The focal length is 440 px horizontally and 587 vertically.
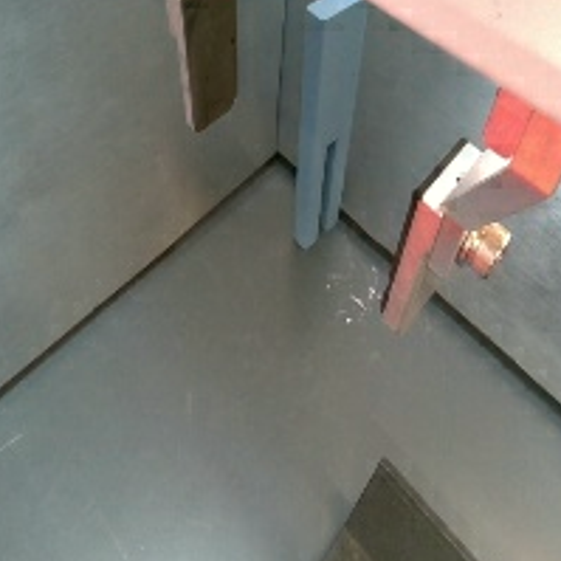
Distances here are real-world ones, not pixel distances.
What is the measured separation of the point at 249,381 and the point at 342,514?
0.296 feet

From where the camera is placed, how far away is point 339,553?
25.6cm

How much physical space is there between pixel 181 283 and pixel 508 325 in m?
0.244

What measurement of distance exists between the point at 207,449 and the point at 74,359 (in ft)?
0.369

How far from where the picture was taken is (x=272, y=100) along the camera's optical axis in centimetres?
40.6

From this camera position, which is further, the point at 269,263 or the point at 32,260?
the point at 269,263

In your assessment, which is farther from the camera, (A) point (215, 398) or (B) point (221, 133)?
(B) point (221, 133)

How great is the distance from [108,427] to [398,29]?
0.317m

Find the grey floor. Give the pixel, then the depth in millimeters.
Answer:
[142,455], 285 millimeters

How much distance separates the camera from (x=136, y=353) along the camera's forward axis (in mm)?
320

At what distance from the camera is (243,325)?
0.334 meters

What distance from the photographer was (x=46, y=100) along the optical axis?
30.4 centimetres

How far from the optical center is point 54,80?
12.05 inches

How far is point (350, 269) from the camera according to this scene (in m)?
0.361

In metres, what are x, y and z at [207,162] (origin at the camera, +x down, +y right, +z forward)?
(-0.075, -0.062, 0.373)

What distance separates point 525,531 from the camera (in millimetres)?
271

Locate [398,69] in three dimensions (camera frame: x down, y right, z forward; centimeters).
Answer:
(-12.8, 9.5, 35.7)
